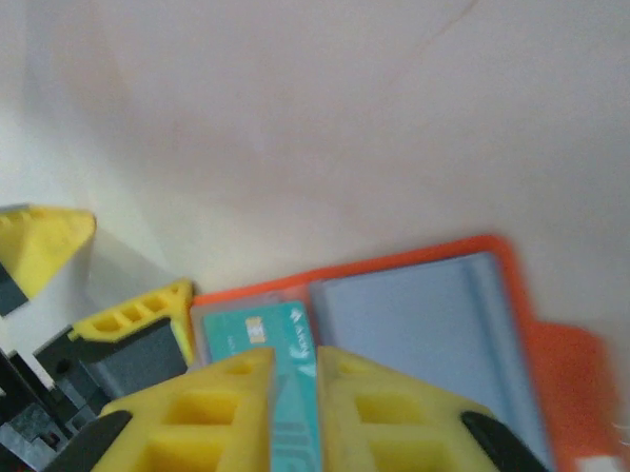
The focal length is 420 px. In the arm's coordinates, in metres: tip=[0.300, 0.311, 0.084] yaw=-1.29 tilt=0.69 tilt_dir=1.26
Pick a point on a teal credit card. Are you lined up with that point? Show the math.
Teal credit card: at (279, 325)
Going straight down, the gripper lands at: (403, 295)
Offset right in the image ≈ -0.048 m
Offset up in the image ≈ -0.018 m
Image right, in the arm's axes = (cos(yaw), sin(yaw)) = (cos(-1.29), sin(-1.29)) = (0.277, -0.961)
Image up, in the arm's axes = (-sin(yaw), cos(yaw)) = (0.961, 0.277)
Move = offset right · image right + offset up · image up = -0.048 · (0.277, -0.961) + (-0.018) · (0.961, 0.277) = (-0.031, 0.041) m
Target = tip + move = (0.300, 0.311) + (-0.031, 0.041) = (0.269, 0.352) m
Distance to move = √((-0.031)² + 0.041²) = 0.051 m
Lined up (within 0.02 m)? 0.051 ≥ 0.02, so no
